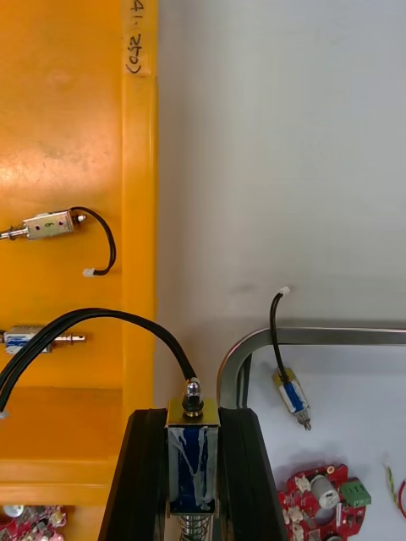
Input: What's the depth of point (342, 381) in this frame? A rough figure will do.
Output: Looks like 25cm.
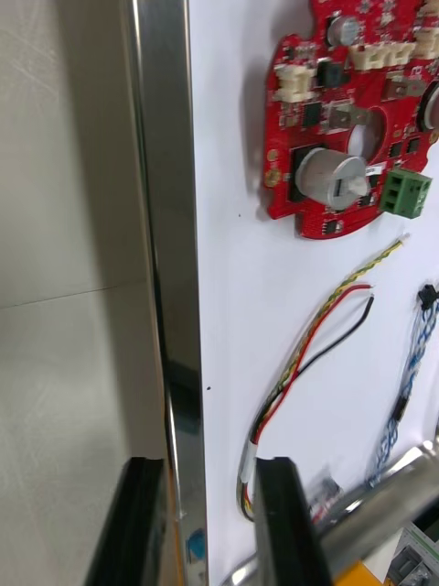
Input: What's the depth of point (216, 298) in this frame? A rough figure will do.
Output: Looks like 13cm.
